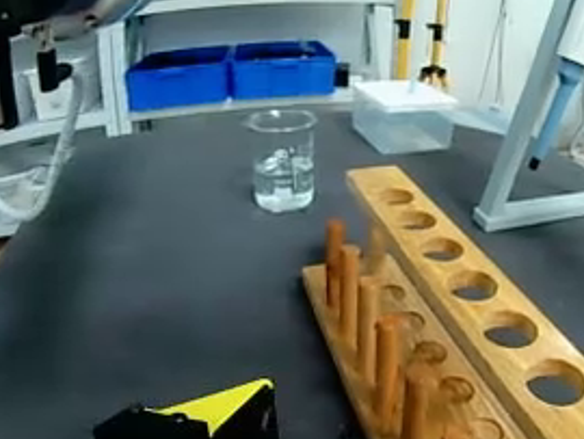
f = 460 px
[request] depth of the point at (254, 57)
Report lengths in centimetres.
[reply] 208.8 cm
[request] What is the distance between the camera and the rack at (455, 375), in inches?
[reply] 8.8 in
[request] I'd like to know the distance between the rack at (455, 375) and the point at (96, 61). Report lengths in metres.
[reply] 2.068 m
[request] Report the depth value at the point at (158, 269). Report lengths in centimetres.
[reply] 36.7 cm
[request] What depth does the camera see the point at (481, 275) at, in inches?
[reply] 7.4 in
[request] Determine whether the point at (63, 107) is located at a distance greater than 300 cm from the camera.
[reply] No
